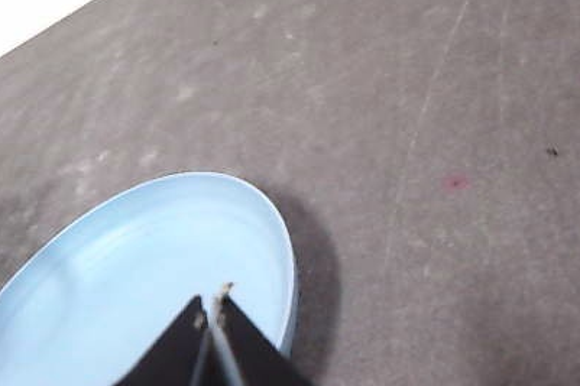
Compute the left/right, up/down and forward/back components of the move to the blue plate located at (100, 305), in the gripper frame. left: 58 millimetres, down: 111 millimetres, forward: 184 millimetres
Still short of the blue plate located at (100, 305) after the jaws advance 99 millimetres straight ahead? yes
